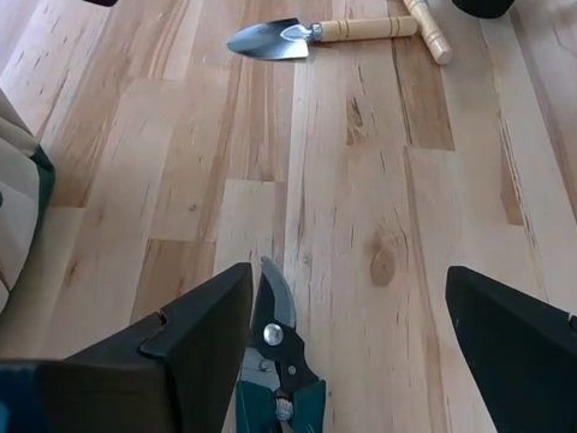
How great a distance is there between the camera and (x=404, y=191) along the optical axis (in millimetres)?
284

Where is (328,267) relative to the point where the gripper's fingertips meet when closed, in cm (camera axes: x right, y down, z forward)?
(0.9, 1.3, 14.5)

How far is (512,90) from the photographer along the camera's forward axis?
340 millimetres

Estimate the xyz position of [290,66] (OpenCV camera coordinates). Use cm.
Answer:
(0.2, -12.8, 33.4)

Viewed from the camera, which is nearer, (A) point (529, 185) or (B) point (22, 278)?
(B) point (22, 278)

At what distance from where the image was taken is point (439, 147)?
1.000ft

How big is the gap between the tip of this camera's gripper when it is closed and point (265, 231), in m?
0.157

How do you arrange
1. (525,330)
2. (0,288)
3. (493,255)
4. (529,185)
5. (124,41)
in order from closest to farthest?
(525,330) < (0,288) < (493,255) < (529,185) < (124,41)

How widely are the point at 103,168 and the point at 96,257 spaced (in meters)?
0.066

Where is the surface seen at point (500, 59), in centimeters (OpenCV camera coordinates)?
(20.2, -15.0, 35.7)

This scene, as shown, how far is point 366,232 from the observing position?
0.266 metres

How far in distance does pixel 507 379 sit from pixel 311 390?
0.150 m

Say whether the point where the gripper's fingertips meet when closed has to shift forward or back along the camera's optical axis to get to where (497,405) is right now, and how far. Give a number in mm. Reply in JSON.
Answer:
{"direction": "back", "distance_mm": 28}

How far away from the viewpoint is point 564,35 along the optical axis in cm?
38.1

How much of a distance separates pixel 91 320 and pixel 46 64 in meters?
0.215

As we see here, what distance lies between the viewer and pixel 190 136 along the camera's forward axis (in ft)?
0.966

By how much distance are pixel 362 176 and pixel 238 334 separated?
21.3 centimetres

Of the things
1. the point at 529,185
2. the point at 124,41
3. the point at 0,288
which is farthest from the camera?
the point at 124,41

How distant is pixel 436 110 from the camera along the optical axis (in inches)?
12.68

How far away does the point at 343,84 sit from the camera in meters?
0.328

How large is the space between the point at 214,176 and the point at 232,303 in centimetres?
20.1

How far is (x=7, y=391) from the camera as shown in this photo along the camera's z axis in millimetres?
36

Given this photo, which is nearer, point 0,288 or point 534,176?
point 0,288

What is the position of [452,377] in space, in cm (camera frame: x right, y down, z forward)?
(9.9, 9.6, 22.5)

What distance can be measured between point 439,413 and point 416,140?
0.197 m

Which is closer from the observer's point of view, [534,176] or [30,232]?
[30,232]

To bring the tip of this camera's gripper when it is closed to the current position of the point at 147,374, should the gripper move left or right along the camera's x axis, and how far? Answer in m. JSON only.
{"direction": "left", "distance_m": 0.037}
